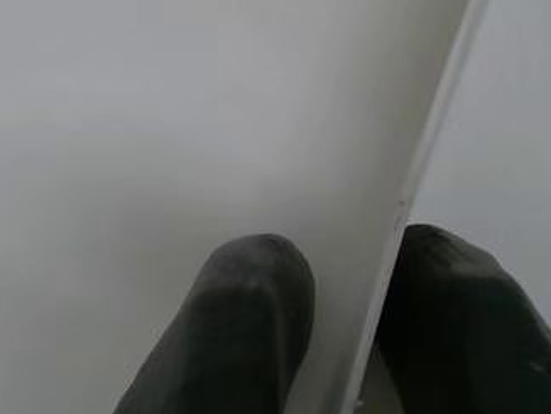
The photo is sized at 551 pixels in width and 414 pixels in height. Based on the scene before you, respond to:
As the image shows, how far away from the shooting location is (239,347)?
6.6cm

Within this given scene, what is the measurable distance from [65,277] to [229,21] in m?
0.066

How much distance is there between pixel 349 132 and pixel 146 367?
2.77 inches

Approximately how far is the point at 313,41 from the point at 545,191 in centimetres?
5.6

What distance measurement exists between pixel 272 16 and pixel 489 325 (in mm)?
98

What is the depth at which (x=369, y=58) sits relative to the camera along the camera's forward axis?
0.443 ft

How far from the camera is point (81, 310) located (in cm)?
12.1

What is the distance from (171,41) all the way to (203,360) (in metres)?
0.101

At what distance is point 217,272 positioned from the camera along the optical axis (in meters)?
0.080

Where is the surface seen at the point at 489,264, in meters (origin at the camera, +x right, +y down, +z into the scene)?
(0.025, 0.007, 0.079)

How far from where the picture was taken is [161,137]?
13.8 centimetres

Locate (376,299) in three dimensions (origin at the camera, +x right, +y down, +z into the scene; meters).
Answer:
(0.014, 0.013, 0.096)

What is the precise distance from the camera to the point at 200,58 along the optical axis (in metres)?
0.146

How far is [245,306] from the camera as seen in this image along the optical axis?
0.233 ft

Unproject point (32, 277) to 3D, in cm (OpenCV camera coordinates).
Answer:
(-4.6, 1.4, 12.9)

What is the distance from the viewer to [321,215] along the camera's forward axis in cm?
12.0

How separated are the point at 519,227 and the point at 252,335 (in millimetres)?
64

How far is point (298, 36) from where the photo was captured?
14.2cm
